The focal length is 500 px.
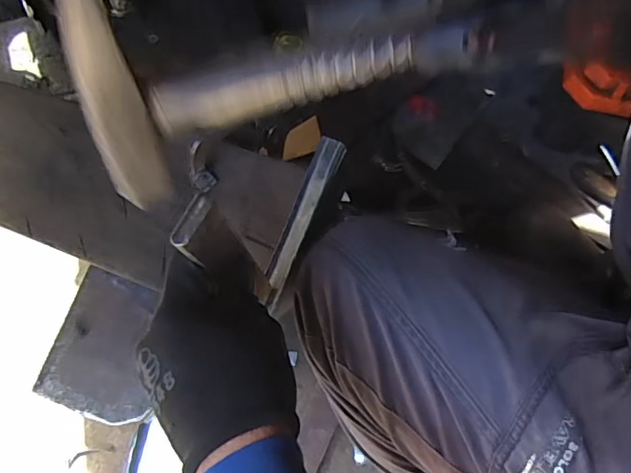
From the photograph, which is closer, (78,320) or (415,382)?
(415,382)

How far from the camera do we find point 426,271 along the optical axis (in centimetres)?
37.7

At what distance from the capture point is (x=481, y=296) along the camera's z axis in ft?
1.190

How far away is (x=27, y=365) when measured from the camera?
0.742 m

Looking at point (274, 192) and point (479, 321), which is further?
point (274, 192)

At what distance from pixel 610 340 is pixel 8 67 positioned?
856 millimetres

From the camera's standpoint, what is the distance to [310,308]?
42.0cm

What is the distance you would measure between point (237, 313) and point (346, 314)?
118 mm

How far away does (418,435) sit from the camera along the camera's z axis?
0.370 meters

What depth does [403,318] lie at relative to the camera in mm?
370

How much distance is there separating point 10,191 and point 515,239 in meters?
0.656

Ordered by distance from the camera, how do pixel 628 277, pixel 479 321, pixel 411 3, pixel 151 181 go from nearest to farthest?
pixel 411 3 < pixel 151 181 < pixel 479 321 < pixel 628 277

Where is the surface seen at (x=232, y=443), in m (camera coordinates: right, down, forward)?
(-0.043, 0.108, 0.261)

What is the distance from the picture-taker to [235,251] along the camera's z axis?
14.10 inches

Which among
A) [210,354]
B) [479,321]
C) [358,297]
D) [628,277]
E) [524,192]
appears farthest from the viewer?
[524,192]

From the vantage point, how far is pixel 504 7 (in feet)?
0.639

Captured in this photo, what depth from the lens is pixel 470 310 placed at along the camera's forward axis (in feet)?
1.159

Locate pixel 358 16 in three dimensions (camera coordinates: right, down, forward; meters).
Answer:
(0.017, -0.087, 0.197)

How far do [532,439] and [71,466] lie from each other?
0.642 meters

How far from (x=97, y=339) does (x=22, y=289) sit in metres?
0.371

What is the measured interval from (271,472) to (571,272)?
0.559 metres

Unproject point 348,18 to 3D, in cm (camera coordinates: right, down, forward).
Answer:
(1.3, -8.6, 19.8)

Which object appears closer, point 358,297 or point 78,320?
point 358,297
